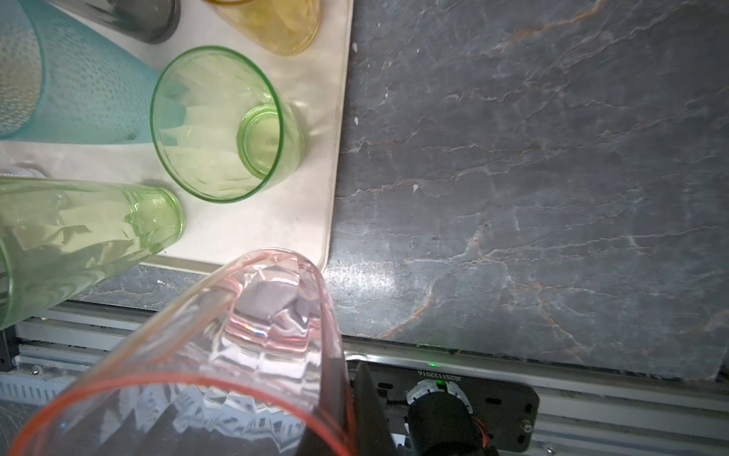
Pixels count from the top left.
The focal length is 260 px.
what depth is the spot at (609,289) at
The distance between the lens and the spot at (609,289) is 9 inches.

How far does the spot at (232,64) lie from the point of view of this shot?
The camera sees the spot at (232,64) at a depth of 6 inches.

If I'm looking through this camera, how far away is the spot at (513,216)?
In this image, the depth of the spot at (513,216) is roughly 9 inches.

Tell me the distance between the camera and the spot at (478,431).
From where the picture was taken, the spot at (478,431) is about 9 inches away.

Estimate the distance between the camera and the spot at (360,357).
Relative to the camera, the spot at (360,357) sits at a depth of 11 inches.

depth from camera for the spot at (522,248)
In camera coordinates, the spot at (522,248) has a depth of 9 inches.

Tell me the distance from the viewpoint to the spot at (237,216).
Along the camera's viewing axis, the spot at (237,216) is 10 inches out.

